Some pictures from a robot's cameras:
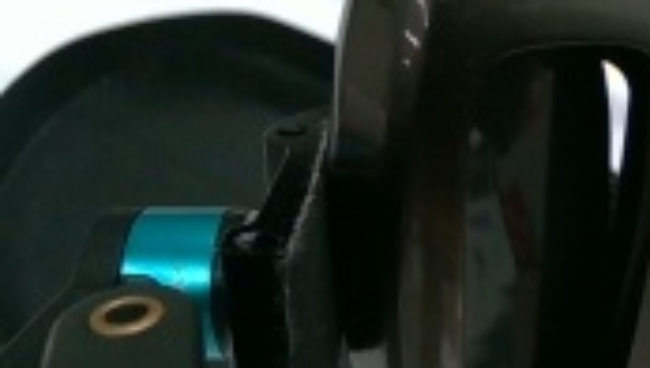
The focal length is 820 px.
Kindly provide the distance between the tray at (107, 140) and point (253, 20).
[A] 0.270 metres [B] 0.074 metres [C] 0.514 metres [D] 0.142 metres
B
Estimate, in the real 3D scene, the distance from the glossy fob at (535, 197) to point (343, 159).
0.021 metres
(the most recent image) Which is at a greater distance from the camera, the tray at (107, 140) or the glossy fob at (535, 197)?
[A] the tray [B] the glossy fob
A
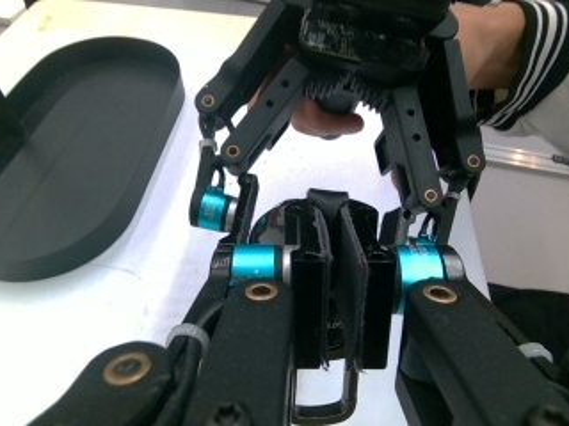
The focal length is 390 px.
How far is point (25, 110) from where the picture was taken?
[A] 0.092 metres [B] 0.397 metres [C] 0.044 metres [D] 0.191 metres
B
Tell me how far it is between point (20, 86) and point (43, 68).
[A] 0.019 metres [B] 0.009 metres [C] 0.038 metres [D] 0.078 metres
C
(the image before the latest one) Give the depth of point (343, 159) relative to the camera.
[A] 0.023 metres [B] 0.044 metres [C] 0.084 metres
C
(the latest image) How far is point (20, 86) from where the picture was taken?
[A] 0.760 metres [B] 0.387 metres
B
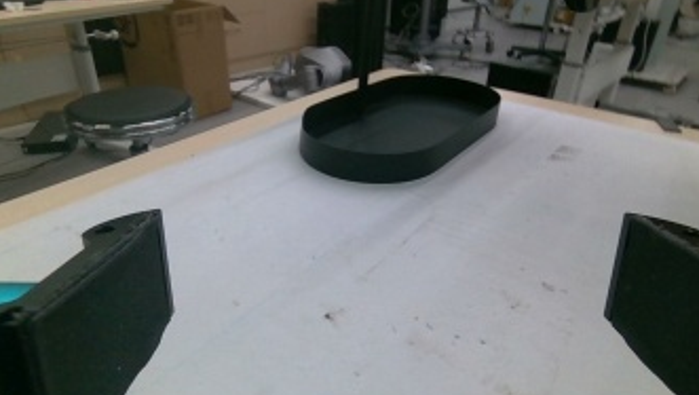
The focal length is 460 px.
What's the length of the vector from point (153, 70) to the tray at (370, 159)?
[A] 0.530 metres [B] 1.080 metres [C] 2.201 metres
C
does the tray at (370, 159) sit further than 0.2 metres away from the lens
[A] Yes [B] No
A
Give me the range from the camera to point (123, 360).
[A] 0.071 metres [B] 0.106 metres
A
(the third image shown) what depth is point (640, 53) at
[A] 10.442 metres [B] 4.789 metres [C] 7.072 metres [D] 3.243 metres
D
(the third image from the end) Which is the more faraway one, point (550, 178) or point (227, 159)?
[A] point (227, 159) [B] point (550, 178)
A
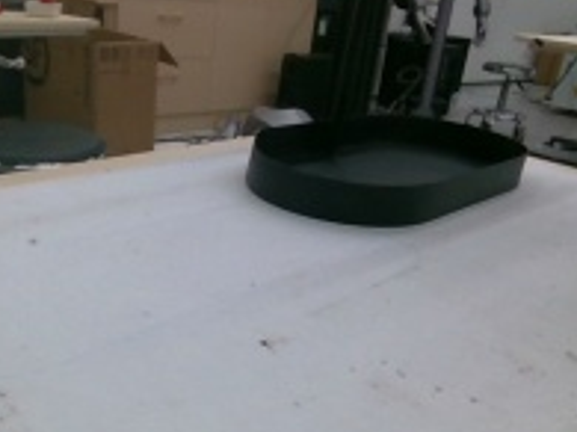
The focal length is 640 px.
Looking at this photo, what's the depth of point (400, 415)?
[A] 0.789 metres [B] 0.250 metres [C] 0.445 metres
B
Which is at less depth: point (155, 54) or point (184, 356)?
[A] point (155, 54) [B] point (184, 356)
B
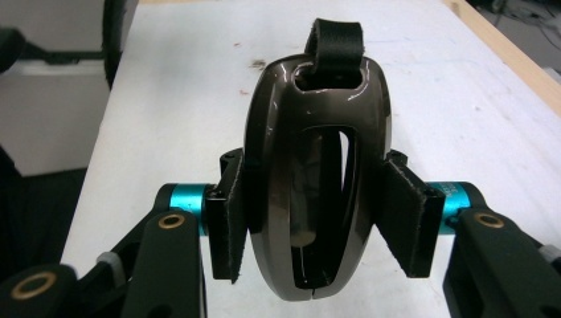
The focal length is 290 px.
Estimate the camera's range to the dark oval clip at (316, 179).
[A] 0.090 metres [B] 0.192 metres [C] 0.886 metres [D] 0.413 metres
A
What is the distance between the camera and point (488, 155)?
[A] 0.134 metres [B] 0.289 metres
B
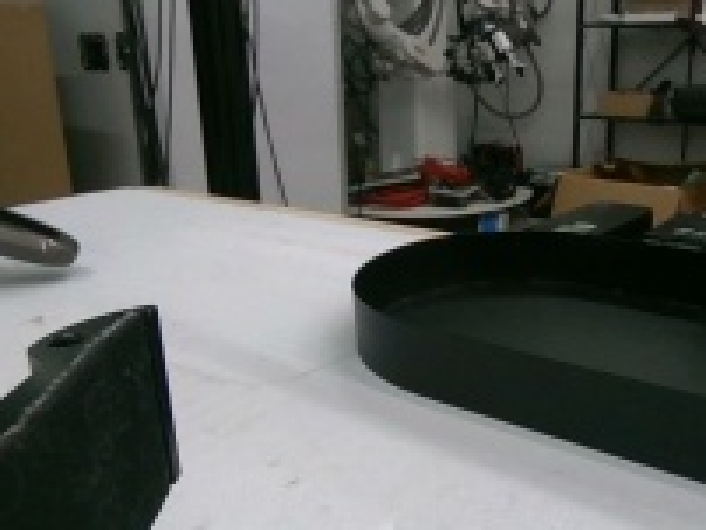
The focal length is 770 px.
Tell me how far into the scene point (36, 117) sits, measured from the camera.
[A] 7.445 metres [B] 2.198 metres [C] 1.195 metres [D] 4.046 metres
B
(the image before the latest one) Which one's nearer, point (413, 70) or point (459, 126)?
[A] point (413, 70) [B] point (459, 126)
B
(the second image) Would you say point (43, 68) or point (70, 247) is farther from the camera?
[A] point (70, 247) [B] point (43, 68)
B
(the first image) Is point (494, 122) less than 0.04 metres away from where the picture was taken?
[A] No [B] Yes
A
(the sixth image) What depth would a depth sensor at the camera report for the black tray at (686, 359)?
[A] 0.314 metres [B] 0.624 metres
A
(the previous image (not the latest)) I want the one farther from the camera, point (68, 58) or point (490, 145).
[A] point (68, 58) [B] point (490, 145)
A
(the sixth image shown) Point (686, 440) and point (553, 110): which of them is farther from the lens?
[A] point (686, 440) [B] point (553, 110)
B
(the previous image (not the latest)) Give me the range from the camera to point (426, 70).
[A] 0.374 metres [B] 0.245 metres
A
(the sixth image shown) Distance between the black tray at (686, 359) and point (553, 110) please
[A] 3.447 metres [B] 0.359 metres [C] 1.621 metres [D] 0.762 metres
A
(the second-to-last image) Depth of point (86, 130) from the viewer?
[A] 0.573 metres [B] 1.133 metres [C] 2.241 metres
B
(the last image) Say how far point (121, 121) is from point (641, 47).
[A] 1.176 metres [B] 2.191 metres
B
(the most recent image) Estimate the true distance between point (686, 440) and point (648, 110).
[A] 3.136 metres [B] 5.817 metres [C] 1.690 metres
A
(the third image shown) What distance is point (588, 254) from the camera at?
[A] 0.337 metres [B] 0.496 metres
A
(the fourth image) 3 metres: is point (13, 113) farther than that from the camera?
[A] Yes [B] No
B
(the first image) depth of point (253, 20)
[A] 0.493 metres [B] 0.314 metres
B
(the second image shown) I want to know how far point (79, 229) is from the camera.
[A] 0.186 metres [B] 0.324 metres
B
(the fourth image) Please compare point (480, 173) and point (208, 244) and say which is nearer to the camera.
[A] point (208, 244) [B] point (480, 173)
A
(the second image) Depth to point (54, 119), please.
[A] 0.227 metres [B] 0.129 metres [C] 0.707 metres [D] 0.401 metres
D
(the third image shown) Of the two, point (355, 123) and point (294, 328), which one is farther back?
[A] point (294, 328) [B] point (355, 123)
B
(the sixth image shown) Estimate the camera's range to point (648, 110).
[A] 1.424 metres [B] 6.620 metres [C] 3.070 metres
C
